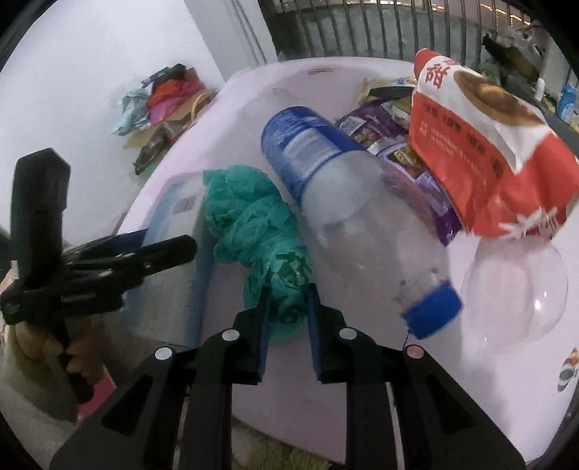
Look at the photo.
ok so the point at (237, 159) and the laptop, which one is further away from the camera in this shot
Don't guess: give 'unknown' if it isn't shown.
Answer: unknown
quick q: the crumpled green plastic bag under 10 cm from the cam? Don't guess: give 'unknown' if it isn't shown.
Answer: no
